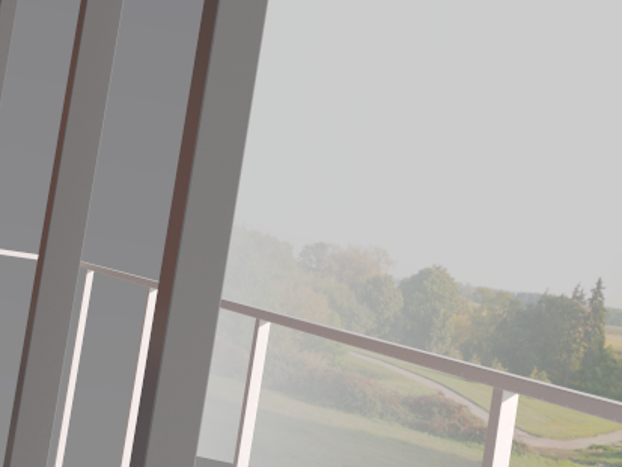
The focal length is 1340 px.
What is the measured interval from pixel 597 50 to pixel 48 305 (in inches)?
841

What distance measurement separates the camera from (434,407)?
882 inches

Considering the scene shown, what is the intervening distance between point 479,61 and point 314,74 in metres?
3.02

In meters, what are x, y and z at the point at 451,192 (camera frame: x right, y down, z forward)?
(2.38, -0.71, 22.60)

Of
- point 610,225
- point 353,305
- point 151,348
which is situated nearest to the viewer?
point 151,348

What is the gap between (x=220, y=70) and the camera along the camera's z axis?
0.97 metres

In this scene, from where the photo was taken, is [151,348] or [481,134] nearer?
[151,348]

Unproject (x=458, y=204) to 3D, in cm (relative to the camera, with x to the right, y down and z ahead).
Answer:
(250, -50, 2253)

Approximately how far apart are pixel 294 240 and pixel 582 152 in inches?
207

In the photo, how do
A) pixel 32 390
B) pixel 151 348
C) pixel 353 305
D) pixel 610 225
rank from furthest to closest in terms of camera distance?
pixel 353 305 > pixel 610 225 > pixel 32 390 > pixel 151 348

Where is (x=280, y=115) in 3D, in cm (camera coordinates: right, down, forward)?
(-53, -211, 2382)

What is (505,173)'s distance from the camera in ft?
73.1

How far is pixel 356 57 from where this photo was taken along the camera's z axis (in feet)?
76.8

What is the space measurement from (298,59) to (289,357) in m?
5.28

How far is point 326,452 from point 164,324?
22.4 m

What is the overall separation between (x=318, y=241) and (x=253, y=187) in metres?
1.59

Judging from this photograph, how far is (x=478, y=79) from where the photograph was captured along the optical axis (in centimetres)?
2259

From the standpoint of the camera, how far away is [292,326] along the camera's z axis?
3.04 m

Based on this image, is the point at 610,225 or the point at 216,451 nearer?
the point at 610,225

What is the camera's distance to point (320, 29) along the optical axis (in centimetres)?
2369

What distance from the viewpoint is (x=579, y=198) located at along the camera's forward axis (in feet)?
71.6

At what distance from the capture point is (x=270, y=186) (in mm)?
23786

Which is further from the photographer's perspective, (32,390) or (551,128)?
(551,128)
